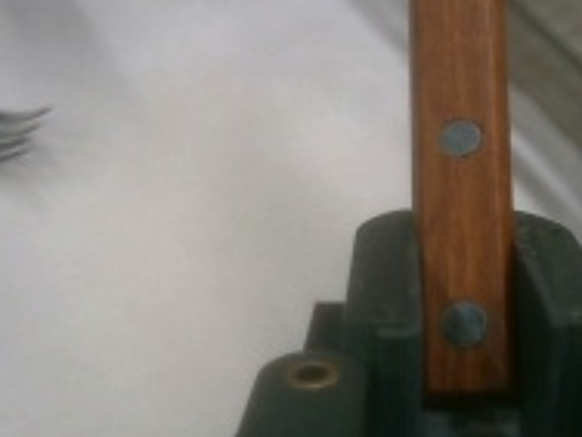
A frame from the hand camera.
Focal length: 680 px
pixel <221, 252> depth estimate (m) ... 0.199
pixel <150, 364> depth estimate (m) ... 0.184
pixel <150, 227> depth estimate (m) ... 0.205
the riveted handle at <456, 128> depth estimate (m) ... 0.090
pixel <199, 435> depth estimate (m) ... 0.174
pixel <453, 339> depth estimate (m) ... 0.082
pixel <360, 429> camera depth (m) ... 0.060
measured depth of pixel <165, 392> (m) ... 0.180
